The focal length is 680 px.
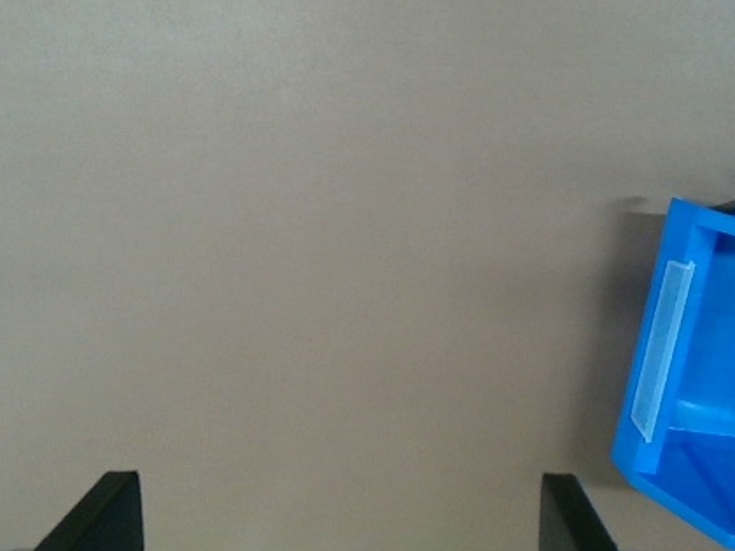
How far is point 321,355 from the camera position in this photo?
0.649m

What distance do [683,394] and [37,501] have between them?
66.6 cm

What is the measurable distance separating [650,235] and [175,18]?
45.0 centimetres

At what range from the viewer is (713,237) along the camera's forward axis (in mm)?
511

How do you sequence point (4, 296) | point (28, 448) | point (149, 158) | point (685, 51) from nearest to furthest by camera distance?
1. point (685, 51)
2. point (149, 158)
3. point (4, 296)
4. point (28, 448)

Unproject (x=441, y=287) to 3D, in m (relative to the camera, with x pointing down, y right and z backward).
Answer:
(0.011, 0.068, -0.618)

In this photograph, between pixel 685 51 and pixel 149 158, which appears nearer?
pixel 685 51

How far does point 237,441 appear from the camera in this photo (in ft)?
2.247

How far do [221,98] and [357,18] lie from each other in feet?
0.448

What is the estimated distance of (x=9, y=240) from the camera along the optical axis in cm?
64.6

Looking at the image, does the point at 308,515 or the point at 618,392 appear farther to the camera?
the point at 308,515

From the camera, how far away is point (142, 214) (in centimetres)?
62.6

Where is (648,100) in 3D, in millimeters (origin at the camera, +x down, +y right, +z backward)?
(-146, 234, -554)

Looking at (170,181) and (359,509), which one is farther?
(359,509)

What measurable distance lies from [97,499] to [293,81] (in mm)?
489

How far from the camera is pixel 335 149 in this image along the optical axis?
1.942ft

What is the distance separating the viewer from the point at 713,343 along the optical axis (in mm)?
609

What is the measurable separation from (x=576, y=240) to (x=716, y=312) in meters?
0.145

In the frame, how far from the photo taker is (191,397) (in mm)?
676

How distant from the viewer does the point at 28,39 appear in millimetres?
591

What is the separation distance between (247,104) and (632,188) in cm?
34.1

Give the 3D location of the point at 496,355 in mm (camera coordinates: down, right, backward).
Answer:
(75, 120, -632)

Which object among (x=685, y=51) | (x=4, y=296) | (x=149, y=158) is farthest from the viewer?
(x=4, y=296)
